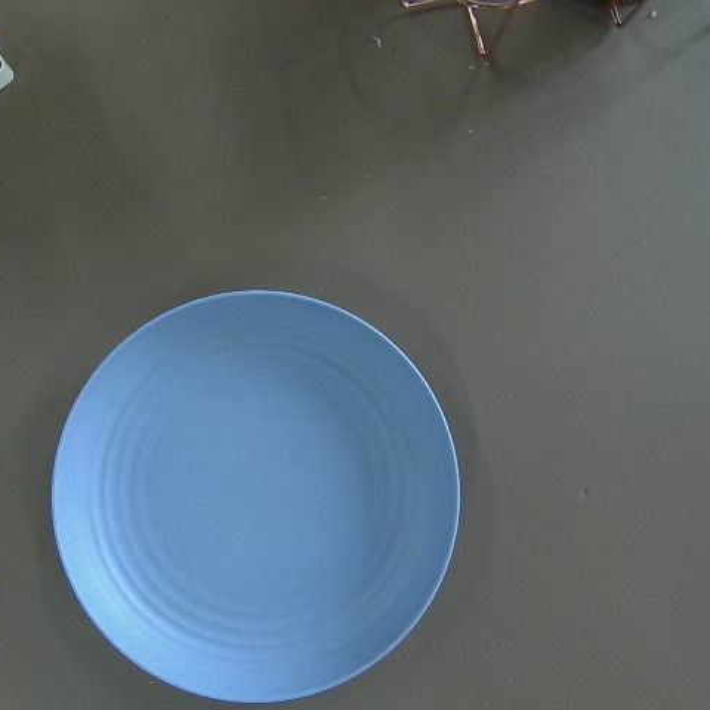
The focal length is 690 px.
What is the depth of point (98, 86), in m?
0.431
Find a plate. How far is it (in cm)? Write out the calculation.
Pixel: (258, 477)
Opposite edges: (52, 506), (457, 486)
Span in pixels = sqrt((457 - 52)**2 + (506 - 486)**2) = 405 px
Actual span ~ 22.9 cm
Distance = focal length * actual span / span in pixels = 690 * 22.9 / 405 = 39.0 cm
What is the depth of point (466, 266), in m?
0.424
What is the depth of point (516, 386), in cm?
41.8
